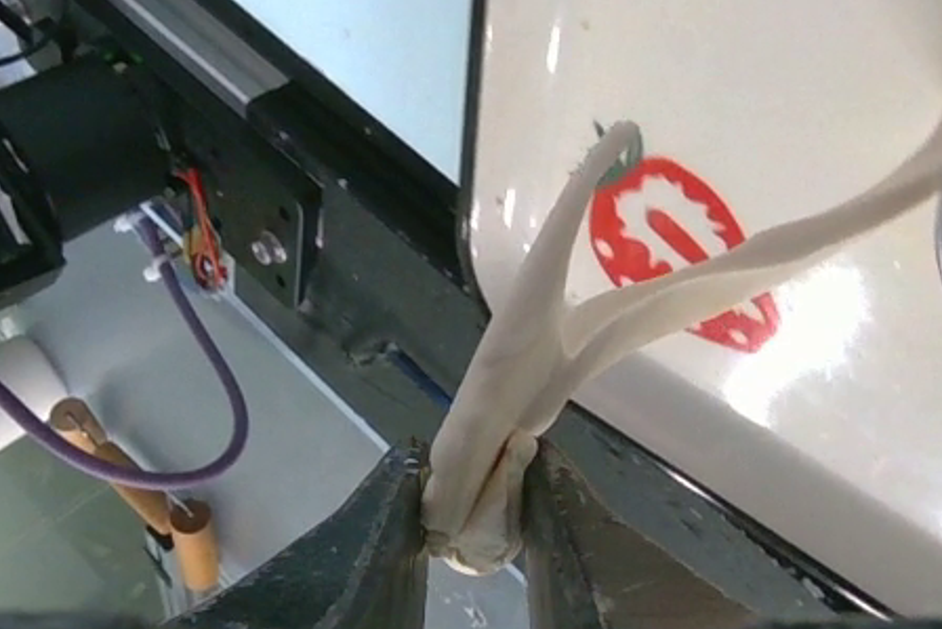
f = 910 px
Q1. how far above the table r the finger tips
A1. approximately 99 mm

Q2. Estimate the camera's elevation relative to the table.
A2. approximately 172 mm

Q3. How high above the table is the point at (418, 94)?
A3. approximately 0 mm

